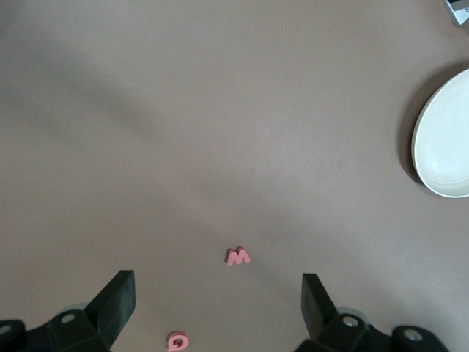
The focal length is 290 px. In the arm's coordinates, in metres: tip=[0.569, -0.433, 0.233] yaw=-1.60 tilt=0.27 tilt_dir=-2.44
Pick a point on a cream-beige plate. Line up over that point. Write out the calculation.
Cream-beige plate: at (443, 140)
Where the gripper would land: (197, 176)
Gap right in the picture ≈ 0.381 m
Gap up in the picture ≈ 0.033 m
Picture right, in the arm's axes = (cos(yaw), sin(yaw)) = (cos(-1.60), sin(-1.60)) = (-0.029, -1.000)
Picture up, in the arm's axes = (-sin(yaw), cos(yaw)) = (1.000, -0.029)
Move = gap right · picture right + gap up · picture up = 0.381 · (-0.029, -1.000) + 0.033 · (1.000, -0.029) = (0.022, -0.382) m
Goal = tip + move = (0.569, -0.433) + (0.022, -0.382) = (0.591, -0.815) m
Distance to move = √(0.022² + (-0.382)²) = 0.383 m
Lined up to begin with (within 0.02 m)? 0.383 ≥ 0.02, so no
